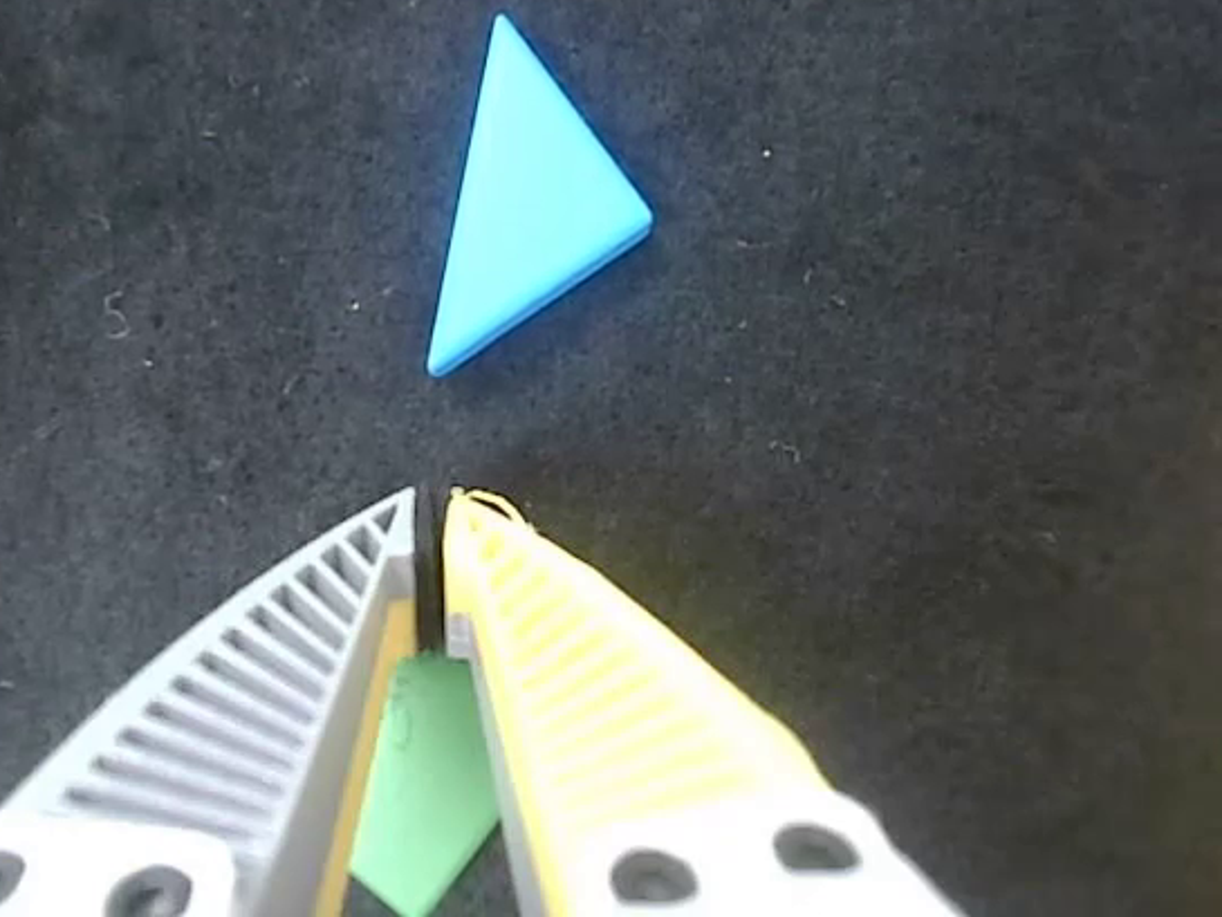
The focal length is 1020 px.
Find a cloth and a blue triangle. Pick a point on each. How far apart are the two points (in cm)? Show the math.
Cloth: pixel (59, 113), depth ≈ 14.2 cm
Blue triangle: pixel (528, 200), depth ≈ 12.6 cm
Offset across the image ≈ 6.6 cm
Depth offset = 14.2 − 12.6 = 1.6 cm
Total distance = √(offset across the image² + depth offset²) = √(6.6² + 1.6²) = 6.8 cm
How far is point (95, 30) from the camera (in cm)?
14.2
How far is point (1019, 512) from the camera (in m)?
0.13
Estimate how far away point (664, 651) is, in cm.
9.8
